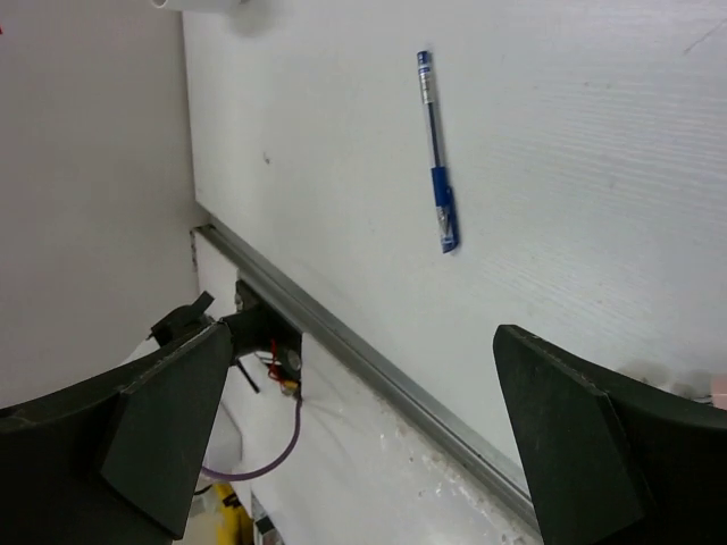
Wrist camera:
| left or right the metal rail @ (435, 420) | Right |
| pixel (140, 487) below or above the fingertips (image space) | Below |
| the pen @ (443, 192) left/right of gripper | Right |
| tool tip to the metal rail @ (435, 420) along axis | 8.8 centimetres |
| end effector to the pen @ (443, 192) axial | 18.0 centimetres |
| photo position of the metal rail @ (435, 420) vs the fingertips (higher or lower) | Lower |
